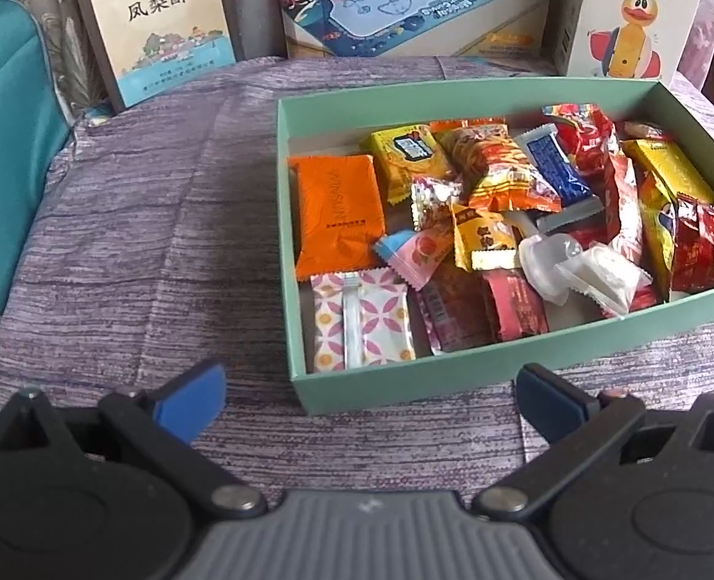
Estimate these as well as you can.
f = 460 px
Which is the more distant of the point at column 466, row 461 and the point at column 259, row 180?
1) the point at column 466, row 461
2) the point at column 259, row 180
2)

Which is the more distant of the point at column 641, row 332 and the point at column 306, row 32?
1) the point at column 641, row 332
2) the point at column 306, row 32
2)

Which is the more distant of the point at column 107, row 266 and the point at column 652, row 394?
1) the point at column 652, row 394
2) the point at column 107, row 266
2)

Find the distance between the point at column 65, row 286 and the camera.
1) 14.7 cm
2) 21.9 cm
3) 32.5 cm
3)

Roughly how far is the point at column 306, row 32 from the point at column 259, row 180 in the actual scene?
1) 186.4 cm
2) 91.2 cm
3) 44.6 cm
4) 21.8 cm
4)

